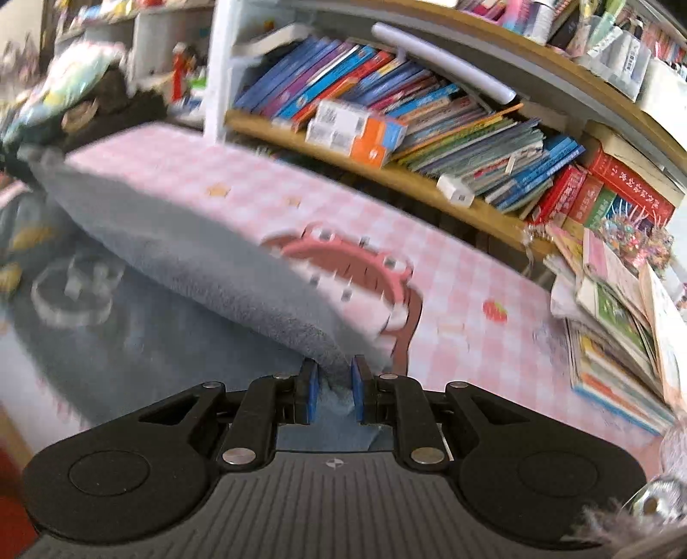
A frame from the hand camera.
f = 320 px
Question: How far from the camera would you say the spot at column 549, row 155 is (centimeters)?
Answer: 40.1 cm

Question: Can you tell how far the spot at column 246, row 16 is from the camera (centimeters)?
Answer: 45.7 cm

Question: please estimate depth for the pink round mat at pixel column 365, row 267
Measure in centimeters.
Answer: 36.7 cm

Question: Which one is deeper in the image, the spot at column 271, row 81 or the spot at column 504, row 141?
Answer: the spot at column 271, row 81

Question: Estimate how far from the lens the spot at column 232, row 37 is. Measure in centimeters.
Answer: 43.6 cm

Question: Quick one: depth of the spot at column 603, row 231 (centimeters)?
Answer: 38.1 cm

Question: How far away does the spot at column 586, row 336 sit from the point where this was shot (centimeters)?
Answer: 29.8 cm

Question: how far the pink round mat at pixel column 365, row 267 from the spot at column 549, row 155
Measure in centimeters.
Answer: 36.9 cm

